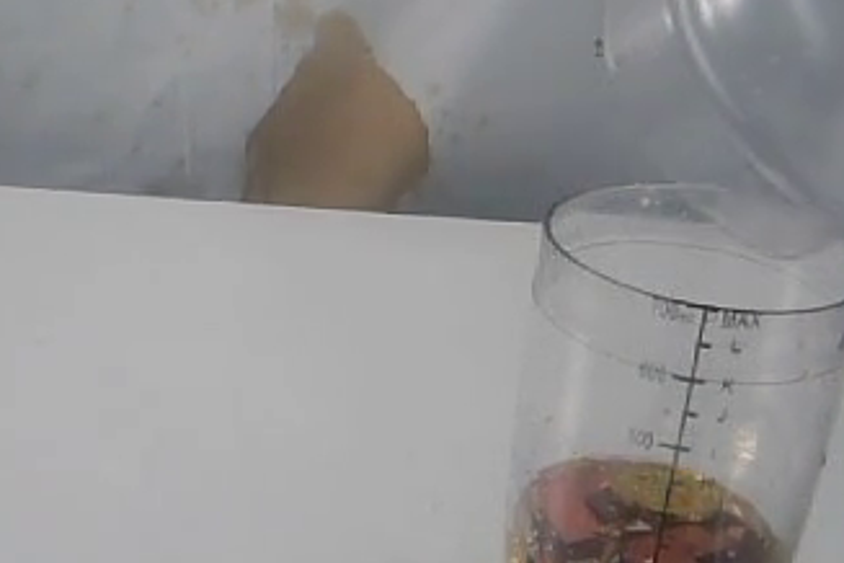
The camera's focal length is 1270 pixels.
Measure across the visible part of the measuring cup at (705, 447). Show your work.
Physical size ≈ 8.1 cm
Edge pixels: (518, 422), (822, 464)
Size in pixels = √((822 − 518)² + (464 − 422)²) = 307 px
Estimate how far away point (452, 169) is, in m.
0.77
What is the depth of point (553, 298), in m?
0.32
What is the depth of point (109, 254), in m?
0.67
